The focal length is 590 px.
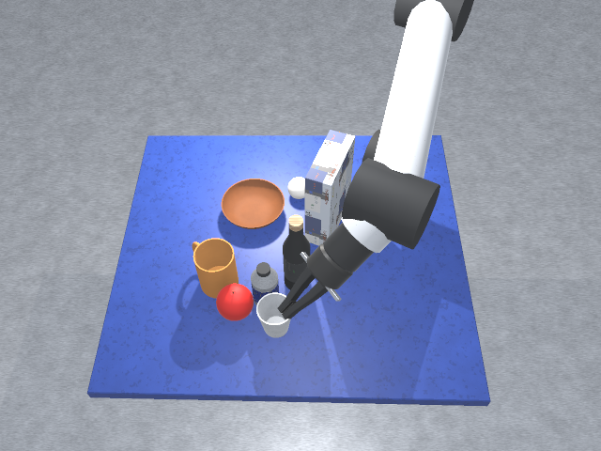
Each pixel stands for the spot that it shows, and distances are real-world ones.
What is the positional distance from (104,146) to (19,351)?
101.8 centimetres

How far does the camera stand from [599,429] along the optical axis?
1.882 meters

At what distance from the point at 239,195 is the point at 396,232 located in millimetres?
696

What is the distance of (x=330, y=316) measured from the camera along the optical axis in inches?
51.87

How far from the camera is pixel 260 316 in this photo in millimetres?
1258

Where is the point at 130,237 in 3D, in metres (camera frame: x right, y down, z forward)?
(-0.426, 0.029, 1.452)

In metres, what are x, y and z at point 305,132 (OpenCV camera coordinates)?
(0.023, -0.428, 2.693)

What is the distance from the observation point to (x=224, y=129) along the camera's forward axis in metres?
2.709

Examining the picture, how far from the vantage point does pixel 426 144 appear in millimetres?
956

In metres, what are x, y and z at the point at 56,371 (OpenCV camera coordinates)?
(-0.841, 0.504, 1.998)

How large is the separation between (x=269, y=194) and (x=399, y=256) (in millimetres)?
368

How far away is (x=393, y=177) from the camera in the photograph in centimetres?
89.7

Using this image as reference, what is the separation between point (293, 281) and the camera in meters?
1.321

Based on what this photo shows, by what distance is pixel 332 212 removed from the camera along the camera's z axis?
1.347 meters

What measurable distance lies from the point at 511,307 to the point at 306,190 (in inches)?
47.11

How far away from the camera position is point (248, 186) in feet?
4.982

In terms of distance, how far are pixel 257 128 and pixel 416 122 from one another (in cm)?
182.2

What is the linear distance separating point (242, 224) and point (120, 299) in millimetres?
344
